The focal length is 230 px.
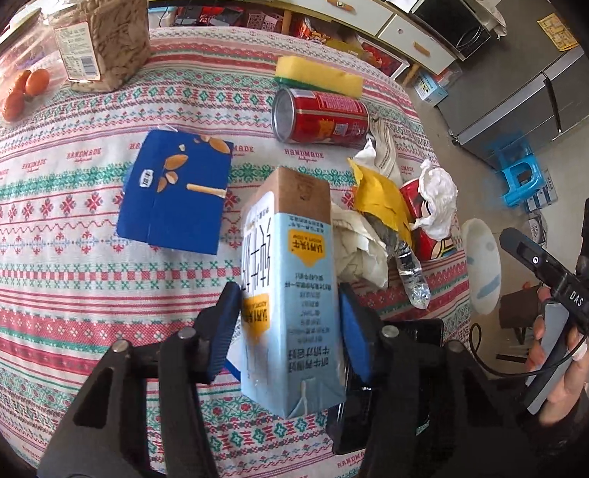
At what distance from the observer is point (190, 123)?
0.173 m

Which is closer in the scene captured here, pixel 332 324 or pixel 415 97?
pixel 332 324

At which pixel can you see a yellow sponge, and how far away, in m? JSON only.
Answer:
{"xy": [320, 77], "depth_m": 0.187}

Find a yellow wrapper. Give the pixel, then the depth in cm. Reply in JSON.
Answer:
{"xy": [381, 196], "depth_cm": 15.9}

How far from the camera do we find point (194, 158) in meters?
0.147

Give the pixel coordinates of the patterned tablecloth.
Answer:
[71,257]

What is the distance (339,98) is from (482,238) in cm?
43.5

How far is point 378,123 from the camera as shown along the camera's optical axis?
0.767 feet

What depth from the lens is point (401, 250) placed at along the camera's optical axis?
17.3cm

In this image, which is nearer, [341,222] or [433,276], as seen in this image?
[341,222]

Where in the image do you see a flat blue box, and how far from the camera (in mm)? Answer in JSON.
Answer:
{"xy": [177, 196], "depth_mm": 135}

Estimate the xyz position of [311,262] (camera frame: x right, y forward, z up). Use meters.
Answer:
(0.007, 0.101, -0.010)

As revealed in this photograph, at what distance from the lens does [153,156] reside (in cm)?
13.3

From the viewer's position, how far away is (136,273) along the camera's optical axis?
0.130m

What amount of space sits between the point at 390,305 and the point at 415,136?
0.915 feet

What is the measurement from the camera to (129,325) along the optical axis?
4.70 inches

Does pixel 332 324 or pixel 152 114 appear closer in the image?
pixel 332 324

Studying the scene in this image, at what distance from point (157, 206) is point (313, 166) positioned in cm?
14.3

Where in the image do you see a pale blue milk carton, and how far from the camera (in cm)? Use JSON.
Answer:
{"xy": [294, 294], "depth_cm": 9.2}

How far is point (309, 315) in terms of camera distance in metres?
0.092

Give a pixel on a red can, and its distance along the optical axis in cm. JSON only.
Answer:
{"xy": [320, 117], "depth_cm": 17.6}

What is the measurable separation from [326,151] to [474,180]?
53.77 inches

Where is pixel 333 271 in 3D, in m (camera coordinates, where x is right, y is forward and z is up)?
(0.018, 0.107, -0.015)
